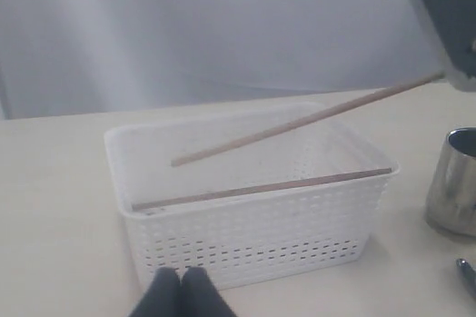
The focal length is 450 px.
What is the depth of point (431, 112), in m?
0.635
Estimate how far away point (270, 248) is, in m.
0.355
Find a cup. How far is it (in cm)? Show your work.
Position in the image: (453, 183)
Endpoints: (450, 132), (450, 232)
Span in pixels = 232 - 132 = 100 px
True span ≈ 9.1 cm
Depth = focal length × true span / span in pixels = 450 × 9.1 / 100 = 41.0 cm
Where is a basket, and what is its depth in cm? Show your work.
Position in the image: (249, 220)
Endpoints: (122, 215), (391, 176)
Span in pixels = √((391 - 122)² + (215 - 176)²) = 272 px
True span ≈ 20.2 cm
Depth = focal length × true span / span in pixels = 450 × 20.2 / 272 = 33.4 cm
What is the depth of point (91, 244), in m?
0.431
